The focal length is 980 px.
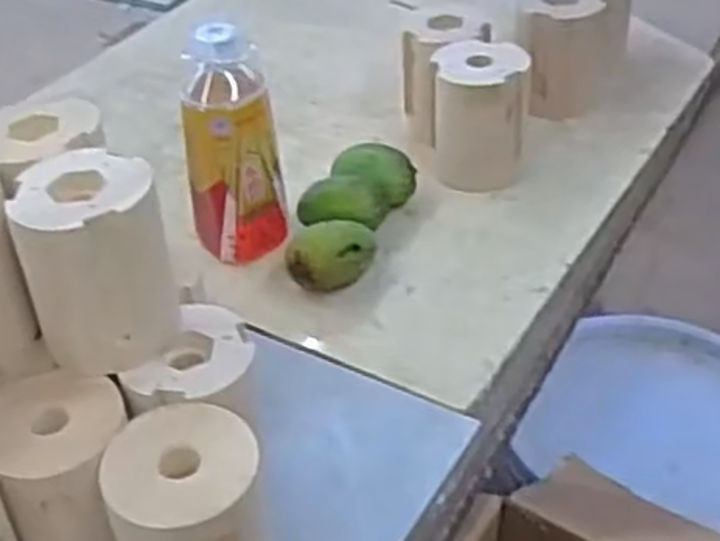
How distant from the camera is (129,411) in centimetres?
51.3

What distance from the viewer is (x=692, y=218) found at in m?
1.93

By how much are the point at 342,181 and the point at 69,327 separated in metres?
0.30

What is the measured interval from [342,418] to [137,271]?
0.18 m

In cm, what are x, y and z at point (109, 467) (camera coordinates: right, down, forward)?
(-12.5, 9.8, 48.1)

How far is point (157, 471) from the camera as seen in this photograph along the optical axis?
477 millimetres

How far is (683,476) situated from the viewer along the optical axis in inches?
39.40

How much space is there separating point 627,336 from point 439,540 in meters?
0.61

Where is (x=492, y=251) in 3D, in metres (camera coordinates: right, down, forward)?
(0.098, -0.015, 0.752)

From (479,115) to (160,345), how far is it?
34.5cm

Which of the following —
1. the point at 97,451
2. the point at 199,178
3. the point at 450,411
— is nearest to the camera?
the point at 97,451

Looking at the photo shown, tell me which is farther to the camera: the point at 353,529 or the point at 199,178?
the point at 199,178

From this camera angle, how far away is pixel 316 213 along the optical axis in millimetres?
750

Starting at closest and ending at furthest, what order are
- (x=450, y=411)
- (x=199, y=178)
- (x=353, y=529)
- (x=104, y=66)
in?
(x=353, y=529) < (x=450, y=411) < (x=199, y=178) < (x=104, y=66)

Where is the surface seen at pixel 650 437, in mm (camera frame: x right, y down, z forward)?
(293, 169, 1046)

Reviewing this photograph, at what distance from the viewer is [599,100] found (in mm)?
895

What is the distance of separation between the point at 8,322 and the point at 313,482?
0.20 metres

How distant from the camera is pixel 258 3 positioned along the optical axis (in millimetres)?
1102

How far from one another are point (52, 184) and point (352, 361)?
0.832 ft

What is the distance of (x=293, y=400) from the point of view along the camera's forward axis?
635mm

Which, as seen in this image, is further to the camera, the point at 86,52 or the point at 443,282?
the point at 86,52

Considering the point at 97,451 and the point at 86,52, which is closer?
the point at 97,451

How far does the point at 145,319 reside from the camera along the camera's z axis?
0.53m
